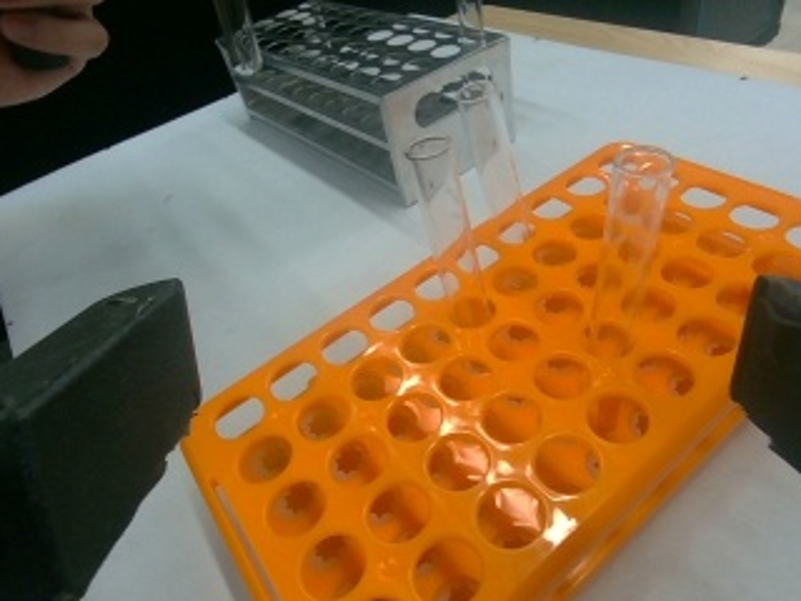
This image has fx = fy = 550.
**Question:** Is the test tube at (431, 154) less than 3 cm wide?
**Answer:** yep

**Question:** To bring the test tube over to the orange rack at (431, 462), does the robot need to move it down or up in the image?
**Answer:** down

